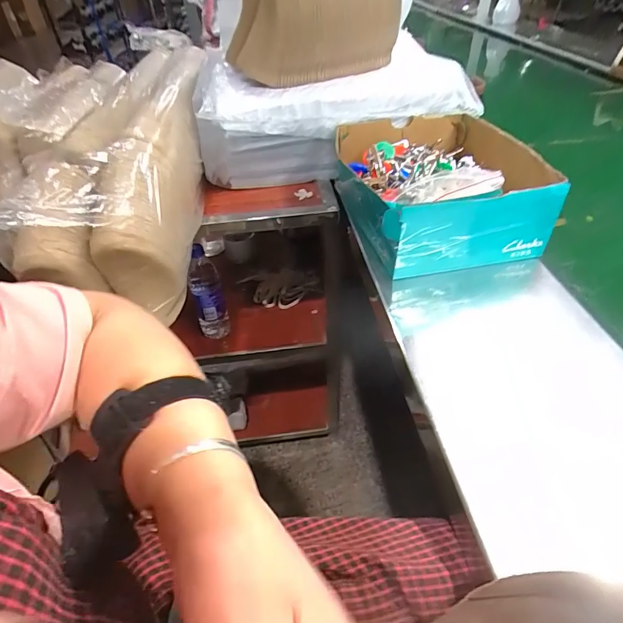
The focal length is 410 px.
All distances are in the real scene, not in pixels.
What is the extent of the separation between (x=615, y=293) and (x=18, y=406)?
2.158ft

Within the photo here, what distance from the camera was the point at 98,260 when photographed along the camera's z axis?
0.472 meters

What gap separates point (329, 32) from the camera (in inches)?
23.26

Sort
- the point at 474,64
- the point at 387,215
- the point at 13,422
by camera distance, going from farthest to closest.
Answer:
the point at 474,64 > the point at 387,215 > the point at 13,422

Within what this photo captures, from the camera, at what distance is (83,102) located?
0.737 m

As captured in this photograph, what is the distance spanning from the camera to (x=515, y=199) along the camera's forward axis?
0.497 metres

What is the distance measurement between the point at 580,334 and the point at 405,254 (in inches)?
8.96

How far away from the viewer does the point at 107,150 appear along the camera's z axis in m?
0.511

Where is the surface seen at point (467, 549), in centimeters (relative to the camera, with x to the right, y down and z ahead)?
(13.2, 20.2, 34.8)

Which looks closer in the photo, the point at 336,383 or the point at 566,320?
the point at 566,320

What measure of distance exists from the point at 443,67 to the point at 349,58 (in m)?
0.159

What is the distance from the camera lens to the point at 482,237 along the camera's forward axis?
52.9 cm

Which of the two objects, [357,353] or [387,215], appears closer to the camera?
[387,215]

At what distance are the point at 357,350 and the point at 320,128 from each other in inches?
24.22

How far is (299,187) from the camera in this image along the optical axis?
2.520 ft

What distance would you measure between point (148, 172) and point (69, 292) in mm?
301

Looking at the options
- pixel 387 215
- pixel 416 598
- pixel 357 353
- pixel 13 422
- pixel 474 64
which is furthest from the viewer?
pixel 474 64

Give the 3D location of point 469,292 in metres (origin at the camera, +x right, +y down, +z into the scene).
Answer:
(0.226, -0.027, 0.587)

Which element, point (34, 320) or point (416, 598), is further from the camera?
point (416, 598)

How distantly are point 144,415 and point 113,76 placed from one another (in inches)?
37.14

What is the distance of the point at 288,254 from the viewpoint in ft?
3.324

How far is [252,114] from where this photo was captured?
2.175 feet

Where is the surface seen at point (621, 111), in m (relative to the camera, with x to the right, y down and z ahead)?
(0.904, -0.583, 1.198)
